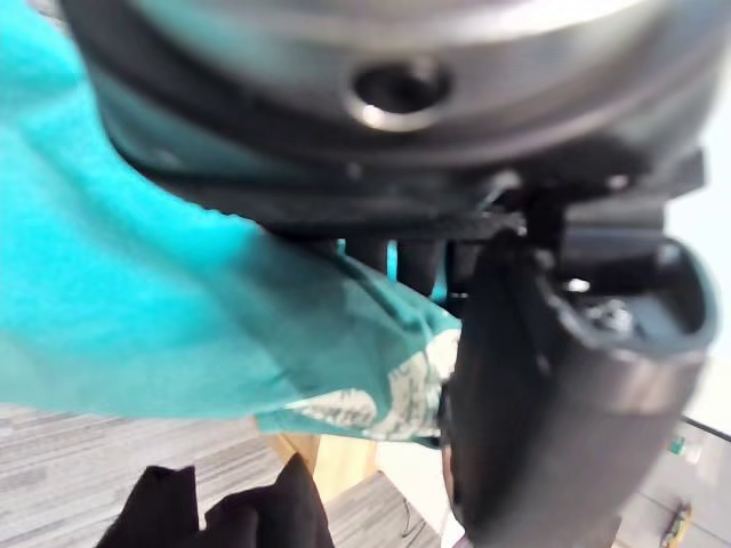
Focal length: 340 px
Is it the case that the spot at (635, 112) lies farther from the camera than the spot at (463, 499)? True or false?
false
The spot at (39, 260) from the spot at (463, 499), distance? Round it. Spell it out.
eleven centimetres
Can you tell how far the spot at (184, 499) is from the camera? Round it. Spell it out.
seven centimetres
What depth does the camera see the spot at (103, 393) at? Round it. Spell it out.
eight centimetres
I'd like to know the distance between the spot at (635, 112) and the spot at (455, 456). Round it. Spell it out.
seven centimetres
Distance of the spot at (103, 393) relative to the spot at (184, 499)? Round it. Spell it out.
three centimetres
